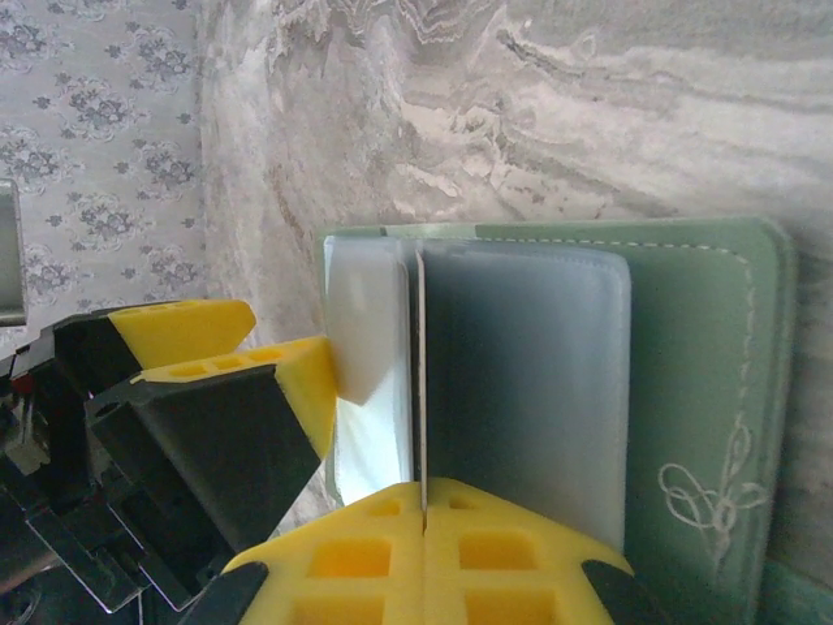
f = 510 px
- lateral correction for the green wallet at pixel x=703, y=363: right
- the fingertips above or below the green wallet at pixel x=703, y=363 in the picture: below
